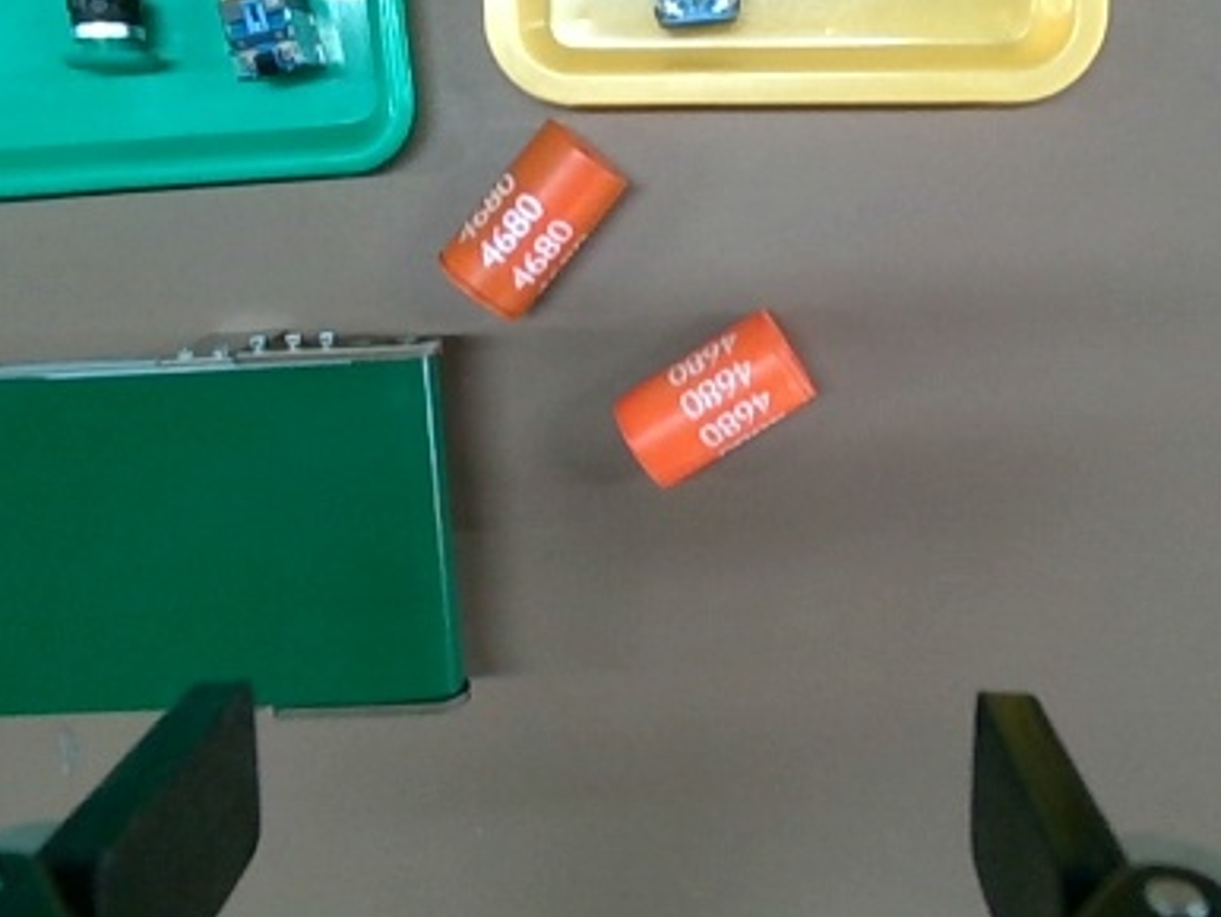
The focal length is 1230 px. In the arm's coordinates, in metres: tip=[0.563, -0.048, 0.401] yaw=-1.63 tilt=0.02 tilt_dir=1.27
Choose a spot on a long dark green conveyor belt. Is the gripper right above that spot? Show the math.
Long dark green conveyor belt: at (68, 526)
Going straight down, the gripper lands at: (691, 310)
Offset right in the image ≈ -0.261 m
Offset up in the image ≈ -0.079 m
Image right, in the arm's axes = (cos(yaw), sin(yaw)) = (cos(-1.63), sin(-1.63)) = (-0.059, -0.998)
Image up, in the arm's axes = (-sin(yaw), cos(yaw)) = (0.998, -0.059)
Move = offset right × image right + offset up × image up = -0.261 × (-0.059, -0.998) + (-0.079) × (0.998, -0.059) = (-0.063, 0.265) m
Target = tip + move = (0.563, -0.048) + (-0.063, 0.265) = (0.500, 0.217) m
Distance to move = √((-0.063)² + 0.265²) = 0.272 m
Lined up (within 0.02 m)? 0.272 ≥ 0.02, so no
